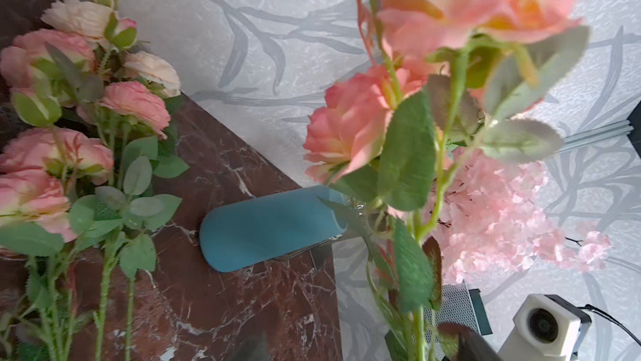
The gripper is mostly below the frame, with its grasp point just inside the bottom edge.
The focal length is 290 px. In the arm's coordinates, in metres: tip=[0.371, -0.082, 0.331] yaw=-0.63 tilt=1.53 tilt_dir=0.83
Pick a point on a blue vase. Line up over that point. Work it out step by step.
Blue vase: at (263, 230)
Spot straight below the gripper: left of the picture
Gap right in the picture ≈ 0.130 m
Gap up in the picture ≈ 0.262 m
Picture right, in the arm's axes = (cos(yaw), sin(yaw)) = (cos(-0.63), sin(-0.63)) = (0.808, -0.589)
Picture up, in the arm's axes = (-sin(yaw), cos(yaw)) = (0.589, 0.808)
Move = gap right × picture right + gap up × picture up = 0.130 × (0.808, -0.589) + 0.262 × (0.589, 0.808) = (0.259, 0.135) m
New position = tip + move = (0.371, -0.082) + (0.259, 0.135) = (0.630, 0.053) m
Length of the move = √(0.259² + 0.135²) = 0.292 m
Lined up before moving (within 0.02 m)? 0.292 ≥ 0.02, so no
